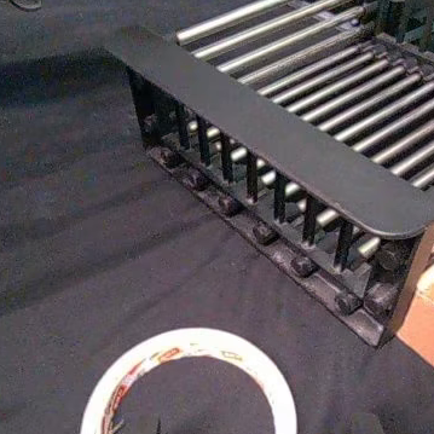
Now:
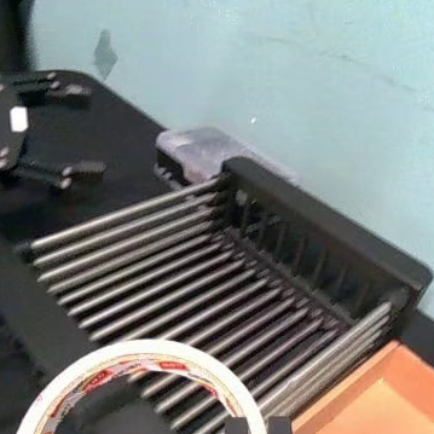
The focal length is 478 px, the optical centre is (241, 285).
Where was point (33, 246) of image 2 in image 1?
[179, 37]
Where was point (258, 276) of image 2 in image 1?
[425, 80]
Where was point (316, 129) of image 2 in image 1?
out of view
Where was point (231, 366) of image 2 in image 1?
[410, 170]
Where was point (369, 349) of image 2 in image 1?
out of view
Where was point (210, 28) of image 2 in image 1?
out of view
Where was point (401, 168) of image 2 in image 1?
out of view
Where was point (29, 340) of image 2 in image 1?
[199, 106]
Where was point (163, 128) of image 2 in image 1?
out of view
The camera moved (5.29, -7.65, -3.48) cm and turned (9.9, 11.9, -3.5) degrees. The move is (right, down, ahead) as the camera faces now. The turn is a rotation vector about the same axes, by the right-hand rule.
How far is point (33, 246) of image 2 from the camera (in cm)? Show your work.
Same point in image 1: (179, 37)
Lens distortion: small
Corrected for the turn = (179, 37) rotated by (-9.9, -11.9, 3.5) degrees = (95, 120)
Parallax in y = 120 - 246 = -126 px
Pixels from centre = 120 - 285 = -165 px
Depth = (focal length × move down - pixels from centre × move ahead) / parallax = (478 × (-7.65) - (-165) × (-3.48)) / (-126) = (-3656.7 - 574.2) / (-126) = -4230.9 / (-126) = 33.6 cm
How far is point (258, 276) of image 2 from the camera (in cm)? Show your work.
Same point in image 1: (425, 80)
Lens distortion: small
Corrected for the turn = (425, 80) rotated by (-9.9, -11.9, 3.5) degrees = (320, 188)
Parallax in y = 188 - 276 = -88 px
Pixels from centre = 188 - 285 = -97 px
Depth = (focal length × move down - pixels from centre × move ahead) / parallax = (478 × (-7.65) - (-97) × (-3.48)) / (-88) = (-3656.7 - 337.56) / (-88) = -3994.26 / (-88) = 45.4 cm
